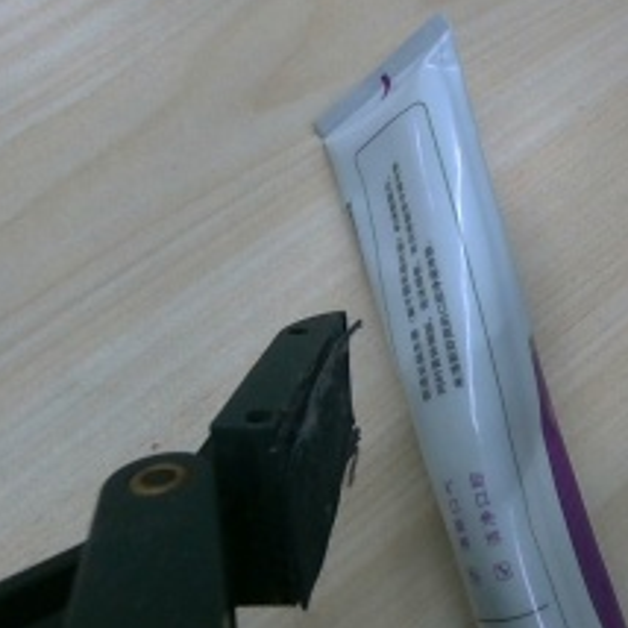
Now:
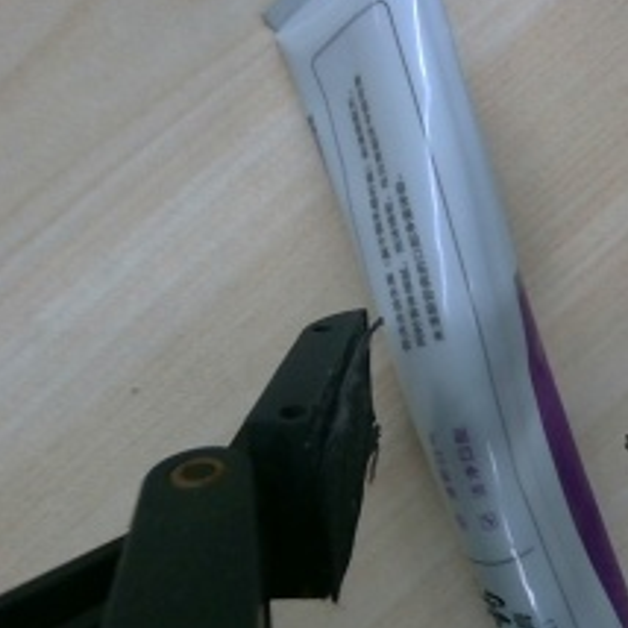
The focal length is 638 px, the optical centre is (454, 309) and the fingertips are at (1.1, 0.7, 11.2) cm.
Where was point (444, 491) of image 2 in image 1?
[457, 544]
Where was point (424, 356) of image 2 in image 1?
[443, 403]
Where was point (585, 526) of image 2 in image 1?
[595, 588]
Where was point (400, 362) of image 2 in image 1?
[418, 413]
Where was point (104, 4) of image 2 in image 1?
[181, 111]
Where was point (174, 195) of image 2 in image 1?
[219, 266]
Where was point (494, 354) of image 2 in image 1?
[509, 398]
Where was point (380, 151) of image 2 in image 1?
[411, 222]
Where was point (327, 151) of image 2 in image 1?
[361, 231]
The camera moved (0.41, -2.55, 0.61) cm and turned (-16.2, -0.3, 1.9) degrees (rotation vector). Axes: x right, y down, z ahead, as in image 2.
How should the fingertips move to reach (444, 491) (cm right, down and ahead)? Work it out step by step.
In image 1: (457, 544)
Lens distortion: small
With the camera's turn undone = (457, 544) rotated by (16.2, 0.3, -1.9) degrees = (465, 354)
Parallax in y = 354 - 491 = -137 px
Pixels from centre = 354 - 309 = 45 px
Depth = (focal length * move down - pixels from centre * move ahead) / parallax = (638 * (-2.55) - 45 * 0.61) / (-137) = (-1626.9 - 27.45) / (-137) = -1654.35 / (-137) = 12.1 cm
Right of the camera = (x - centre x) * depth / focal length = (444 - 454) * 12.1 / 638 = -0.2 cm
Down from the camera = (y - centre y) * depth / focal length = (491 - 309) * 12.1 / 638 = 3.5 cm
From the fingertips = (right, down, depth) - fingertips = (-0.2, 3.5, 12.1) - (1.1, 0.7, 11.2) = (-1.3, 2.8, 0.9) cm
Between the fingers? no
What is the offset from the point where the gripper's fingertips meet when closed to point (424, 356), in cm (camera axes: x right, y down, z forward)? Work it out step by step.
In image 1: (443, 403)
Lens distortion: small
With the camera's turn undone = (443, 403) rotated by (16.2, 0.3, -1.9) degrees = (446, 222)
Parallax in y = 222 - 356 = -134 px
Pixels from centre = 222 - 309 = -87 px
Depth = (focal length * move down - pixels from centre * move ahead) / parallax = (638 * (-2.55) - (-87) * 0.61) / (-134) = (-1626.9 - (-53.07)) / (-134) = -1573.83 / (-134) = 11.7 cm
Right of the camera = (x - centre x) * depth / focal length = (424 - 454) * 11.7 / 638 = -0.6 cm
Down from the camera = (y - centre y) * depth / focal length = (356 - 309) * 11.7 / 638 = 0.9 cm
From the fingertips = (right, down, depth) - fingertips = (-0.6, 0.9, 11.7) - (1.1, 0.7, 11.2) = (-1.7, 0.2, 0.5) cm
Between the fingers? yes
